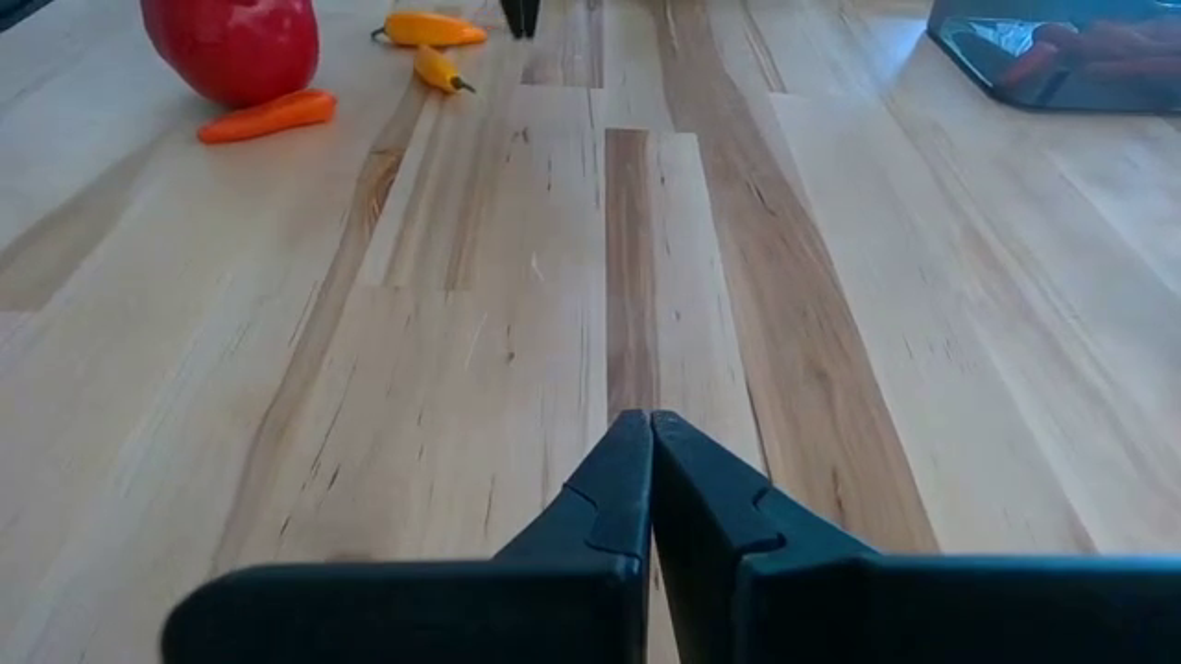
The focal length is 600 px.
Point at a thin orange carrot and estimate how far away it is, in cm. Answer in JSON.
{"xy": [305, 107], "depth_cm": 26.4}
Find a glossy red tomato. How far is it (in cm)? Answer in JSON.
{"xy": [240, 45], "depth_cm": 24.0}
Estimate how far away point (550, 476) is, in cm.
16.3
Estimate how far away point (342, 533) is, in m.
0.149
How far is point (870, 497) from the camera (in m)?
0.165
